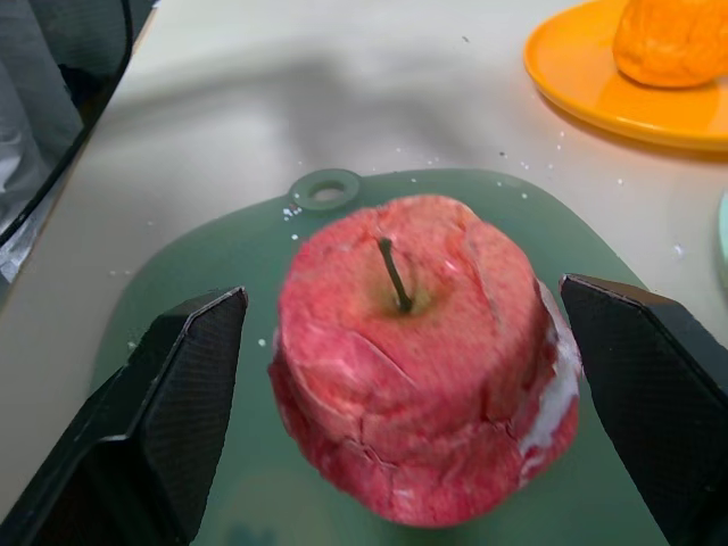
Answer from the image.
Q1. Distance, the spot at x=464, y=113 to the spot at x=520, y=157, in centimetres?
A1. about 5.6 cm

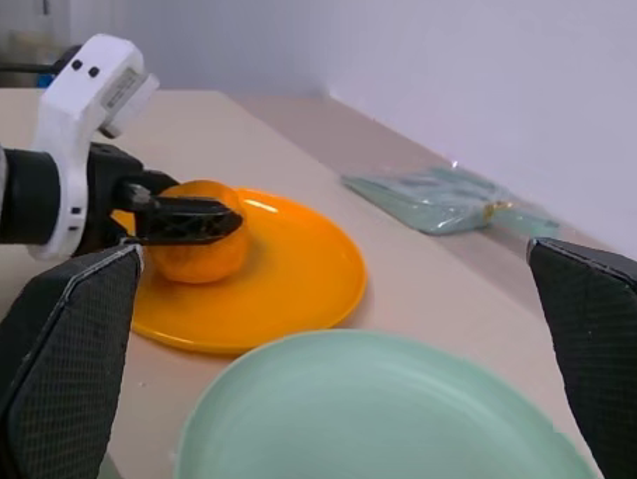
Q2. Distance, the spot at x=244, y=462 to the spot at x=171, y=266, in centimetres?
A2. about 14.2 cm

